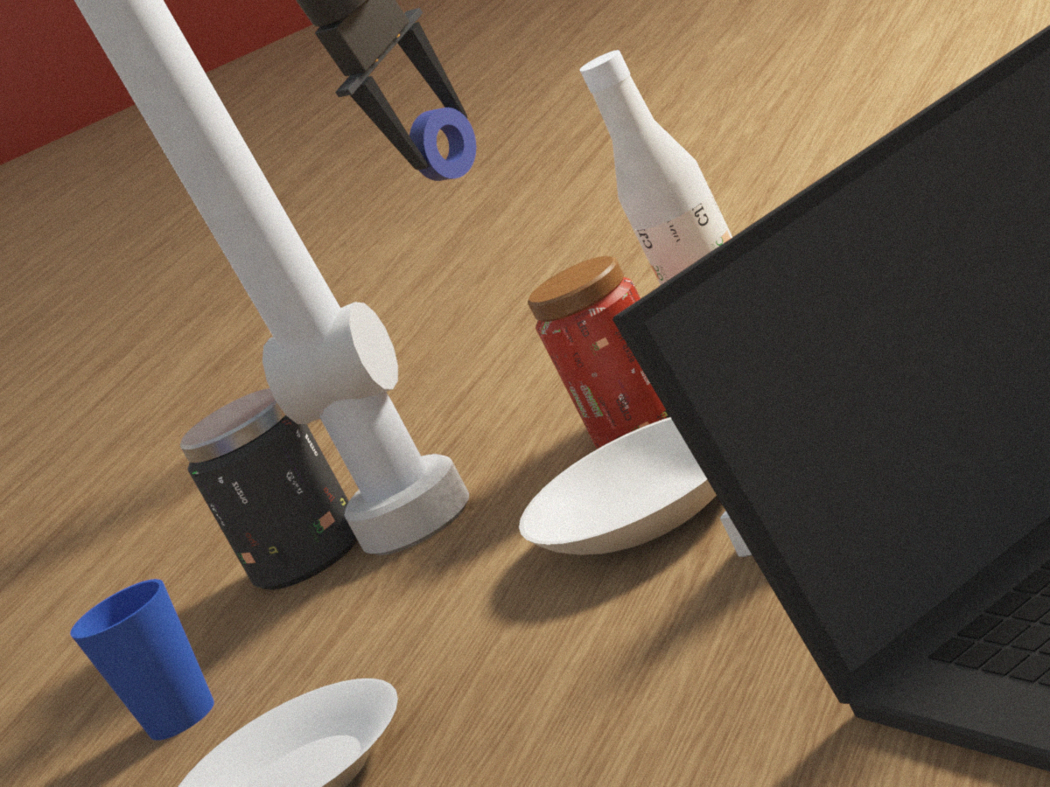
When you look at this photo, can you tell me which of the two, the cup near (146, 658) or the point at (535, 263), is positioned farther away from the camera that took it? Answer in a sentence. Ranking the cup near (146, 658) and the point at (535, 263) by depth, the farther comes out as the point at (535, 263).
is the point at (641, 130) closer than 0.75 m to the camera no
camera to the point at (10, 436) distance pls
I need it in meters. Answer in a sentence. The point at (10, 436) has a depth from the camera of 2.55 m.
